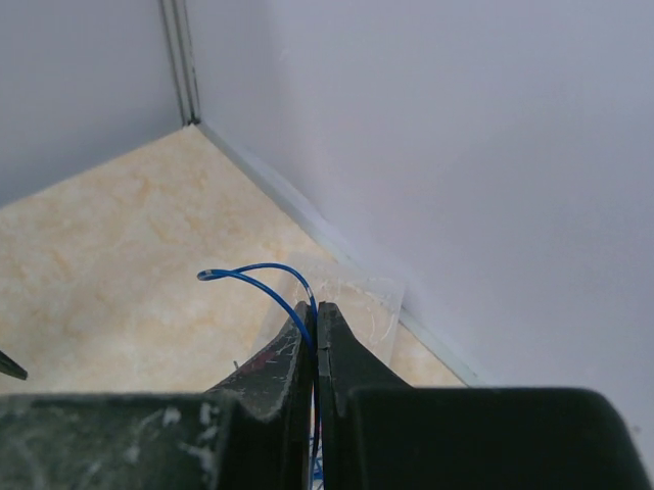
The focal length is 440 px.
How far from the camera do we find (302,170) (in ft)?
2.356

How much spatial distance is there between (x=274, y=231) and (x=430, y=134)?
1.090ft

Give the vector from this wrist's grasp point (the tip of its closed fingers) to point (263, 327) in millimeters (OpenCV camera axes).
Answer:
(-87, 95, 475)

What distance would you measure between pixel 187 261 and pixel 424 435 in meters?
0.683

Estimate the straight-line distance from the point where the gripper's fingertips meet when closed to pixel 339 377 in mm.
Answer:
67

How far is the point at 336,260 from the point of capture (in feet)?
2.315

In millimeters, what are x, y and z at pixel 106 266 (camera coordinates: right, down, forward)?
(-328, 33, 657)

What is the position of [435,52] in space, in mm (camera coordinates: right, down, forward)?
(106, -188, 429)

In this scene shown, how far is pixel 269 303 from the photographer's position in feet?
2.137

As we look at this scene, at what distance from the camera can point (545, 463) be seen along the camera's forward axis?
0.100ft

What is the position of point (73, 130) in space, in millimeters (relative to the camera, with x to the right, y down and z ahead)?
(-434, -196, 753)

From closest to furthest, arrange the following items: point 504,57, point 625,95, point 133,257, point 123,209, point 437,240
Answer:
point 625,95
point 504,57
point 437,240
point 133,257
point 123,209

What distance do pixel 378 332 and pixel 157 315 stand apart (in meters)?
0.313

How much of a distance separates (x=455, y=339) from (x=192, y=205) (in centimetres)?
47.1

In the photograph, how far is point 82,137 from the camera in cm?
77.3

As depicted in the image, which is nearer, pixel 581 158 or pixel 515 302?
pixel 581 158

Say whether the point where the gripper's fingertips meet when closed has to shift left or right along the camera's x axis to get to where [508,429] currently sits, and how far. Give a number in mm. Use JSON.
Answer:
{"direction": "right", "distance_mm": 16}

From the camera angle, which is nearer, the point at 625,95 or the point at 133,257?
the point at 625,95

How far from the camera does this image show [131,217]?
0.715m

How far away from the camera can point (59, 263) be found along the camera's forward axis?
65.2 cm

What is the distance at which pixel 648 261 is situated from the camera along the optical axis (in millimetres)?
374

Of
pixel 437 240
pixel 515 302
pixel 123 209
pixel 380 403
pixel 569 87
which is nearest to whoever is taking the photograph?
pixel 380 403

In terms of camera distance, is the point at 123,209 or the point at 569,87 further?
the point at 123,209

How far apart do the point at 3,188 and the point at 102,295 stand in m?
0.288

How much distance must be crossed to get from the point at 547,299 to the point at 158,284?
0.517 m

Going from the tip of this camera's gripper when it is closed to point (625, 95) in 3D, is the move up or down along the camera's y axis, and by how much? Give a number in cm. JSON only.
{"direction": "up", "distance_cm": 13.4}

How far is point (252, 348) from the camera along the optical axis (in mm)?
607
